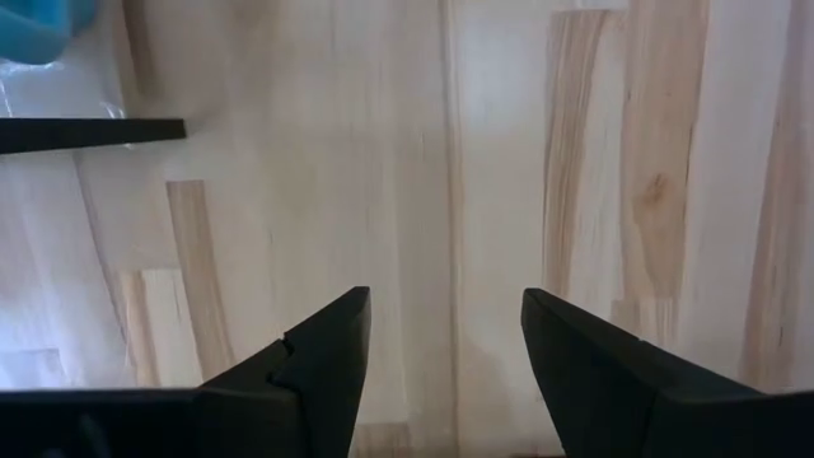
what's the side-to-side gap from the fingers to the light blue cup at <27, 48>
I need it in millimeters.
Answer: left by 119 mm
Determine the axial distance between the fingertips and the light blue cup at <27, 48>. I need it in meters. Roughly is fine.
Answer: 0.03 m
